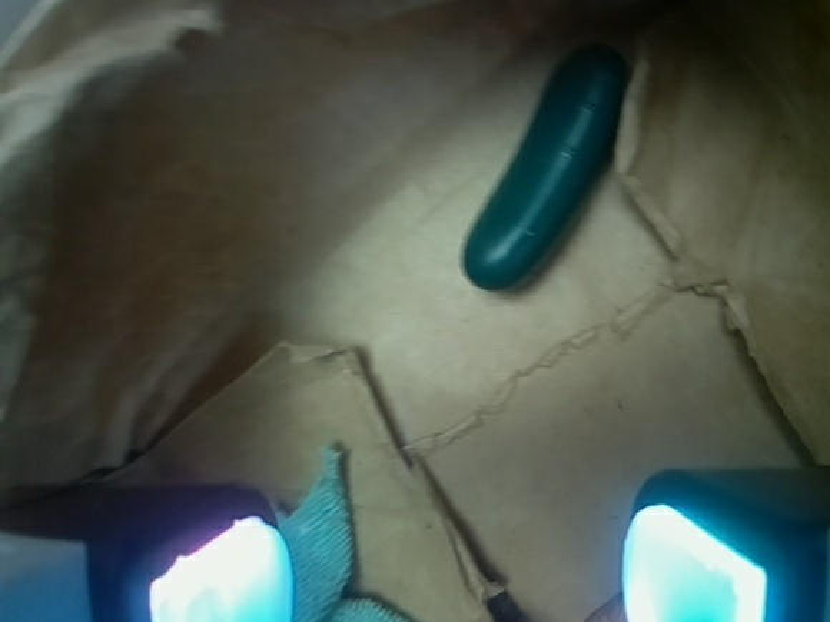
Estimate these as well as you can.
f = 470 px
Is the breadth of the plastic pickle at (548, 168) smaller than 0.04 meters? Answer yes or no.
yes
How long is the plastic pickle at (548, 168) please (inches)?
2.8
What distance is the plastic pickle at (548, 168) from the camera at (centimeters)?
12.5
